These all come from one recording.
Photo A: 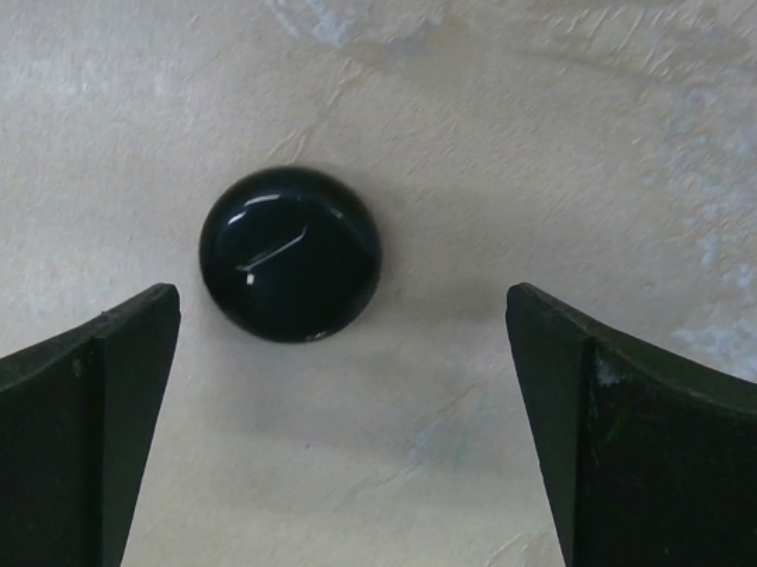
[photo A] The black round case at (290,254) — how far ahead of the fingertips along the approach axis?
Roughly 0.6 cm ahead of the tips.

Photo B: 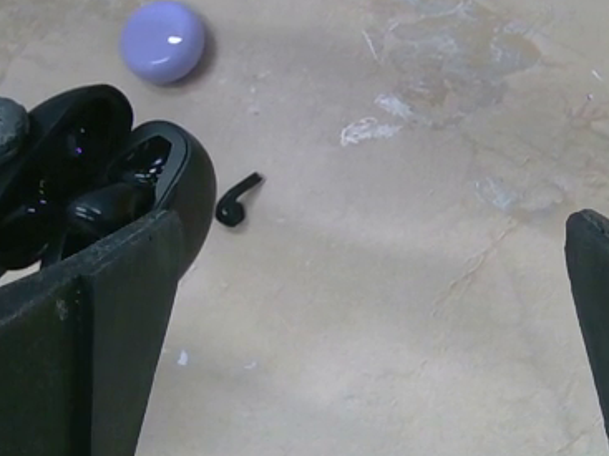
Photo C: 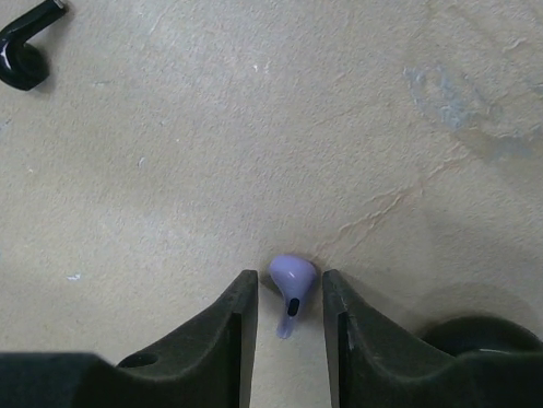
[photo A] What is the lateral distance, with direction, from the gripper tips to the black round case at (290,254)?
My estimate is 1.4 cm left.

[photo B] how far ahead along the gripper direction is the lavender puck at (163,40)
19.9 cm ahead.

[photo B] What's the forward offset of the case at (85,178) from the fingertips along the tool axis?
The case at (85,178): 1.0 cm.

